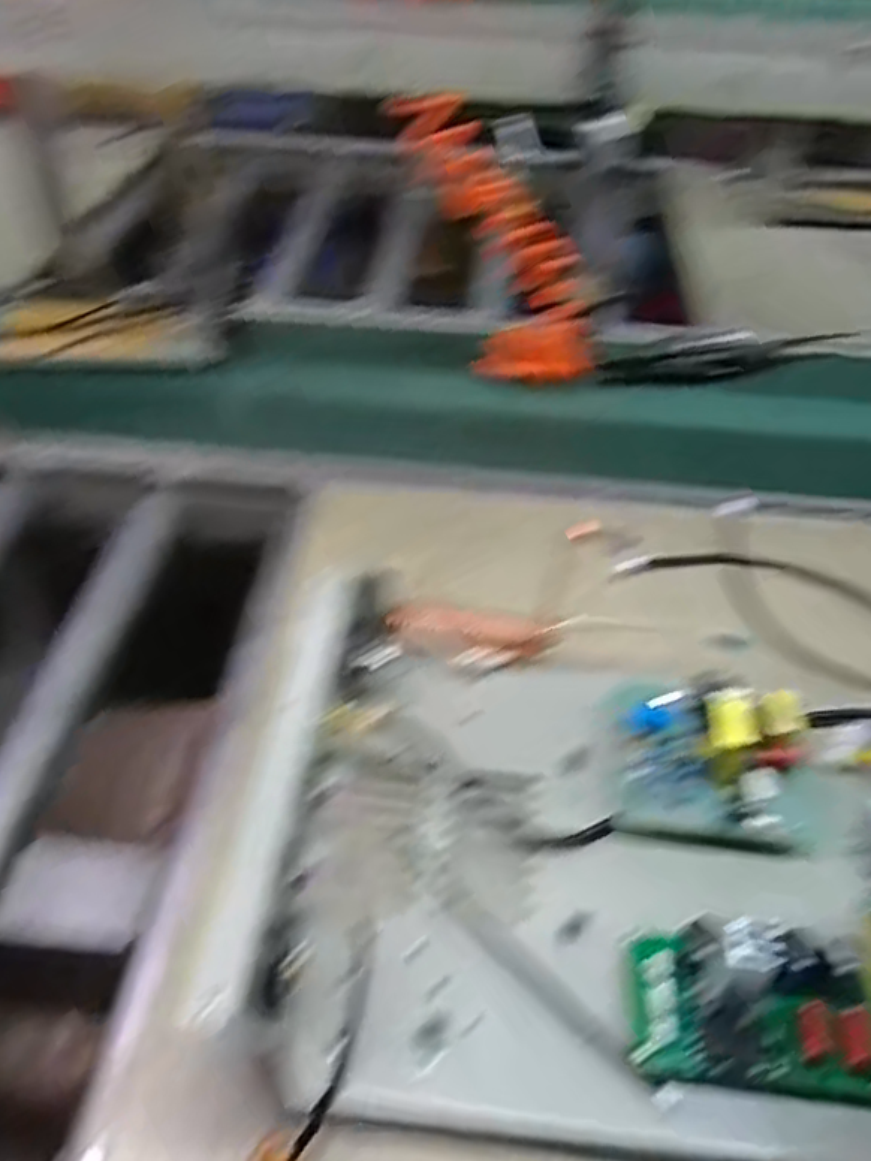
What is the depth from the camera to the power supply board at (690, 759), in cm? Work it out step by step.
Edges: (614, 783), (821, 784)
Actual size across the line of sight ≈ 13.6 cm
Apparent size = √((821 − 614)² + (784 − 783)²) = 207 px
Focal length ≈ 910 px
Distance from the camera = focal length × actual size / apparent size = 910 × 13.6 / 207 = 59.8 cm
